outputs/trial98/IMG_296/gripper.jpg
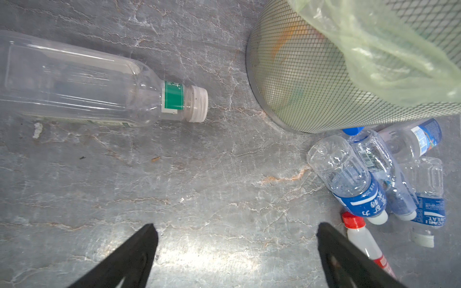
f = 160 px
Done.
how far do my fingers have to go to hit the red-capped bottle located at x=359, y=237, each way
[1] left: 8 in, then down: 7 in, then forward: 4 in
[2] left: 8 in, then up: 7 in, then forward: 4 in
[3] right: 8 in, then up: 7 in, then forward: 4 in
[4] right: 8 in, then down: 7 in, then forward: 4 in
[4]
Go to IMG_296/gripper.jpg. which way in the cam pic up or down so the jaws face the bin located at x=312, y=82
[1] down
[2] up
[2]
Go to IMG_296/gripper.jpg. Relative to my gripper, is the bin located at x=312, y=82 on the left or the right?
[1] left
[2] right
[2]
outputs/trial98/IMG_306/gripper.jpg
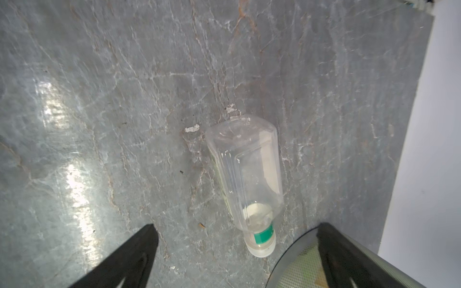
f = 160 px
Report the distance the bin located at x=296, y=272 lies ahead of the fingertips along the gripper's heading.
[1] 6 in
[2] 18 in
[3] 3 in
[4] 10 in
[3]
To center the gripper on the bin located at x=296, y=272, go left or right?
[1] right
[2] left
[1]
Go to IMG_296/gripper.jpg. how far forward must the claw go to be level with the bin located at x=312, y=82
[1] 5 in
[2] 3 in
[1]
